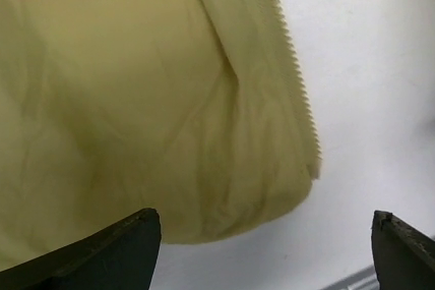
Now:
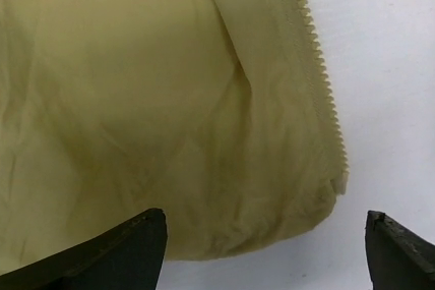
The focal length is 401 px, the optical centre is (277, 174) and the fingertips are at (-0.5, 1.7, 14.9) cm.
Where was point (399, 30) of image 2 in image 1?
[358, 33]
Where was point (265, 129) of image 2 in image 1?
[249, 119]
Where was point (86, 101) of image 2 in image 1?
[93, 95]
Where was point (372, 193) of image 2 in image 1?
[342, 178]
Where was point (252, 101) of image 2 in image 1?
[239, 93]
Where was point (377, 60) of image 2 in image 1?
[341, 59]
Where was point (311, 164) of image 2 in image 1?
[289, 150]
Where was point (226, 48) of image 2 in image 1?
[214, 48]
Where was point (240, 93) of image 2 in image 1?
[227, 87]
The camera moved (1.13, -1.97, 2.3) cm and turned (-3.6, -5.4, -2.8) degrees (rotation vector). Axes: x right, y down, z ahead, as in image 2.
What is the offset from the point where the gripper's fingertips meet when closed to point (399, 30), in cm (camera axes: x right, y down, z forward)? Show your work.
In image 1: (358, 33)
Lens distortion: small
Corrected for the turn = (358, 33) rotated by (3.6, 5.4, 2.8) degrees = (409, 5)
Shift in y = 5 - 30 = -25 px
Pixels from centre = 5 - 174 = -169 px
Depth = (focal length · move down - pixels from centre · move ahead) / shift = (401 · (-1.97) - (-169) · 2.3) / (-25) = (-789.97 - (-388.7)) / (-25) = -401.27 / (-25) = 16.1 cm
Right of the camera = (x - centre x) · depth / focal length = (399 - 277) · 16.1 / 401 = 4.9 cm
Down from the camera = (y - centre y) · depth / focal length = (30 - 174) · 16.1 / 401 = -5.8 cm
From the fingertips = (right, down, depth) - fingertips = (4.9, -5.8, 16.1) - (-0.5, 1.7, 14.9) = (5.4, -7.5, 1.2) cm
Is that point where the fingertips would close? no
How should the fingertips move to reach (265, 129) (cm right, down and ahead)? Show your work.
In image 1: (249, 119)
Lens distortion: small
Corrected for the turn = (249, 119) rotated by (3.6, 5.4, 2.8) degrees = (290, 93)
Shift in y = 93 - 129 = -36 px
Pixels from centre = 93 - 174 = -81 px
Depth = (focal length · move down - pixels from centre · move ahead) / shift = (401 · (-1.97) - (-81) · 2.3) / (-36) = (-789.97 - (-186.3)) / (-36) = -603.67 / (-36) = 16.8 cm
Right of the camera = (x - centre x) · depth / focal length = (265 - 277) · 16.8 / 401 = -0.5 cm
Down from the camera = (y - centre y) · depth / focal length = (129 - 174) · 16.8 / 401 = -1.9 cm
From the fingertips = (right, down, depth) - fingertips = (-0.5, -1.9, 16.8) - (-0.5, 1.7, 14.9) = (0.0, -3.6, 1.9) cm
Is that point where the fingertips would close? no
